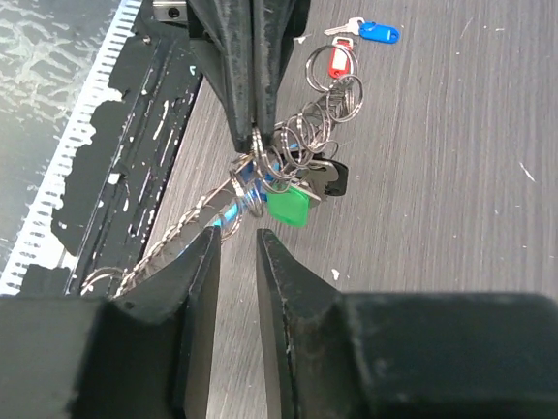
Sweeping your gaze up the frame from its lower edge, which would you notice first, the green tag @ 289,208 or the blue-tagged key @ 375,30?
the green tag

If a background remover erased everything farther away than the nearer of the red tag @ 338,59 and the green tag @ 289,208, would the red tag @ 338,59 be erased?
yes

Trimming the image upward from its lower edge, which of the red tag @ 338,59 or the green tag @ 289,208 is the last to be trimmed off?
the red tag

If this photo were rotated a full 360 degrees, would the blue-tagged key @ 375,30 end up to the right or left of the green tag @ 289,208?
right

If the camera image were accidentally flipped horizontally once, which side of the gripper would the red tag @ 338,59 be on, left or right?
left

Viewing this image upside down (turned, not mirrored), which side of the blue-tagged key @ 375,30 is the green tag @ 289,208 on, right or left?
right

